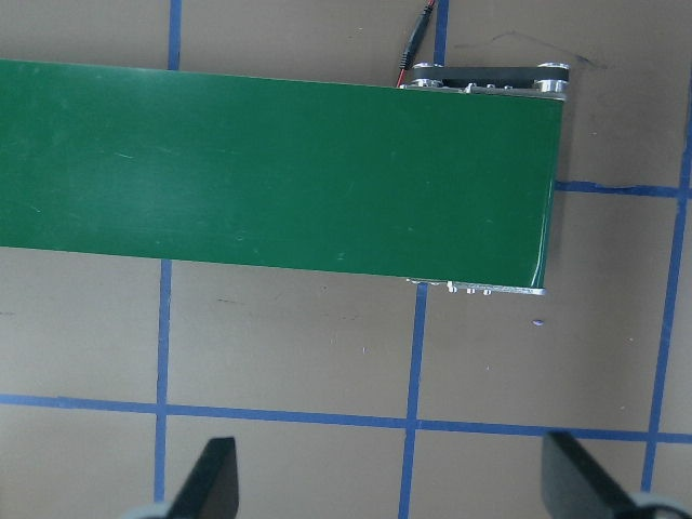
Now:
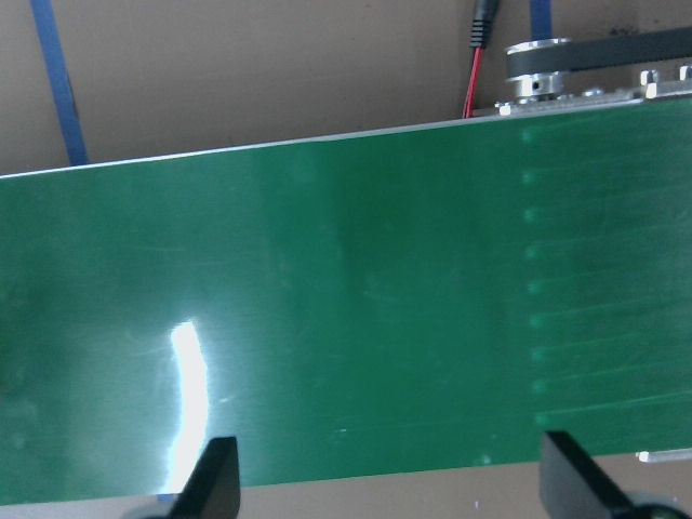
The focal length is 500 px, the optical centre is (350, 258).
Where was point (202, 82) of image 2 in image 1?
[254, 57]
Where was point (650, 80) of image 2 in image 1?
[471, 87]
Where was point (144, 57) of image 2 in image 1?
[225, 38]
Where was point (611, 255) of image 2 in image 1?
[442, 167]
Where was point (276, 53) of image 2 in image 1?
[297, 50]
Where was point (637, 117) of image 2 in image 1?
[460, 100]
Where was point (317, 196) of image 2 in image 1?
[304, 109]
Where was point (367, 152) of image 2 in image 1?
[332, 92]
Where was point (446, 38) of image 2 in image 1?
[388, 60]
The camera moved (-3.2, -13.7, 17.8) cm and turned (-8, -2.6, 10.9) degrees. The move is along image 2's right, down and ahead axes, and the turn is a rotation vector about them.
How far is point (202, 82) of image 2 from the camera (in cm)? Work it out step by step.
In image 1: (254, 57)
Lens distortion: small
Corrected for the turn = (254, 57) rotated by (8, 2.6, -10.9) degrees = (227, -5)
Shift in y = -5 - 82 = -87 px
Pixels from centre = -5 - 258 = -263 px
Depth = (focal length * move down - pixels from centre * move ahead) / shift = (500 * (-13.7) - (-263) * 17.8) / (-87) = (-6850 - (-4681.4)) / (-87) = -2168.6 / (-87) = 24.9 cm
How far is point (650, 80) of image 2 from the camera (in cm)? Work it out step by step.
In image 1: (471, 87)
Lens distortion: small
Corrected for the turn = (471, 87) rotated by (8, 2.6, -10.9) degrees = (460, -22)
Shift in x = 460 - 650 = -190 px
Pixels from centre = 460 - 350 = 110 px
Depth = (focal length * move right - pixels from centre * move ahead) / shift = (500 * (-3.2) - 110 * 17.8) / (-190) = (-1600 - 1958) / (-190) = -3558 / (-190) = 18.7 cm
